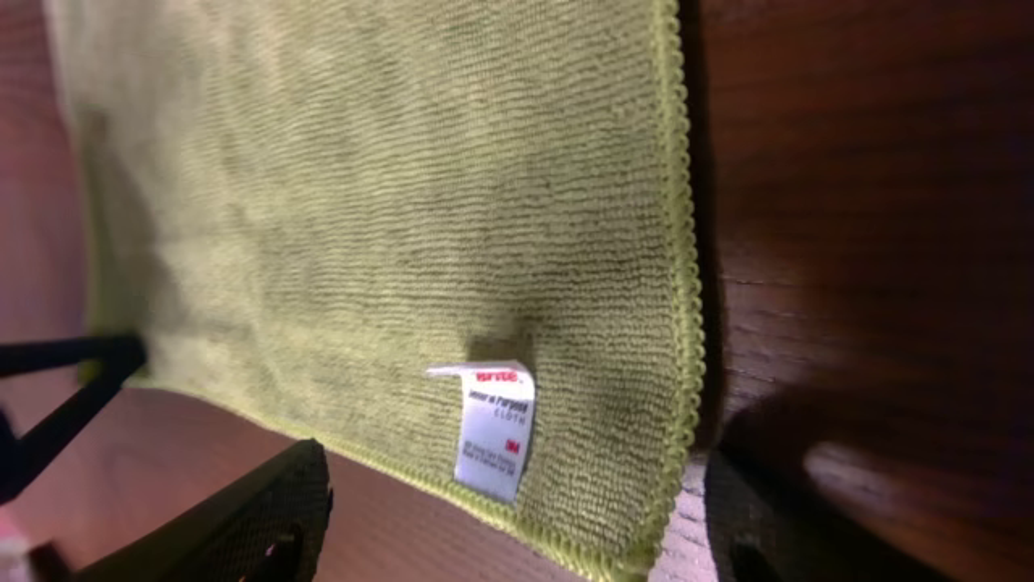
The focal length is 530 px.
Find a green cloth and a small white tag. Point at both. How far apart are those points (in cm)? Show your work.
Green cloth: at (385, 172), depth ≈ 13.2 cm
Small white tag: at (496, 380), depth ≈ 11.8 cm
Gap across the image ≈ 5.8 cm
Depth gap = 13.2 − 11.8 = 1.4 cm
Total distance = √(gap across the image² + depth gap²) = √(5.8² + 1.4²) = 6.0 cm
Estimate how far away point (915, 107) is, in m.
0.071
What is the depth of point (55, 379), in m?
0.396
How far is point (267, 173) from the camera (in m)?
0.164
